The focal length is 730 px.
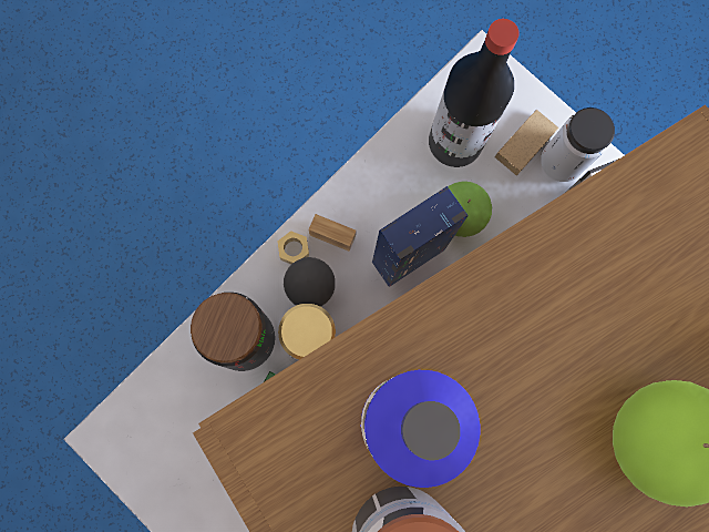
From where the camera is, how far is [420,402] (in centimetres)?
38.5

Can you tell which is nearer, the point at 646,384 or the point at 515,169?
the point at 646,384

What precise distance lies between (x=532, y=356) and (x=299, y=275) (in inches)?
17.11

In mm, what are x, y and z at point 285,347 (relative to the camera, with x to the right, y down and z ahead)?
(-79, 93, 832)

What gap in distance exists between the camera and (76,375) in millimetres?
1694

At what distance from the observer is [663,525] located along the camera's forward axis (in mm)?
500

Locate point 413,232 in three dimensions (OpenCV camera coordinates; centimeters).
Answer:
(6.4, -3.7, 79.2)

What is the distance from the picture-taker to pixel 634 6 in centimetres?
189.6

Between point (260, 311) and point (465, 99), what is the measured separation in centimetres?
33.2

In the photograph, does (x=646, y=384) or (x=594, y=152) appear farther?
(x=594, y=152)

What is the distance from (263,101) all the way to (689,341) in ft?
4.798

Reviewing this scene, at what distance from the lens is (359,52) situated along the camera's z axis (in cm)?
185.7

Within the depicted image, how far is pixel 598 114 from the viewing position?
2.909 ft

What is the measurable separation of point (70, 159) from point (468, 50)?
3.759 ft

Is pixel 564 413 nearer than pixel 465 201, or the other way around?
pixel 564 413

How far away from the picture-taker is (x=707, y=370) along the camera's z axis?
52.1cm

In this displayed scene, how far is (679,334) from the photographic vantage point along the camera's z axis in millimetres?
525

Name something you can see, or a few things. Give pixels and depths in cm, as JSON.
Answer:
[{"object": "ball", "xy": [309, 282], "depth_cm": 90.1}, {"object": "jar", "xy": [232, 331], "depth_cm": 80.5}, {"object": "box", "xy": [526, 142], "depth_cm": 98.9}, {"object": "bottle", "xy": [474, 98], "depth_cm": 80.2}]
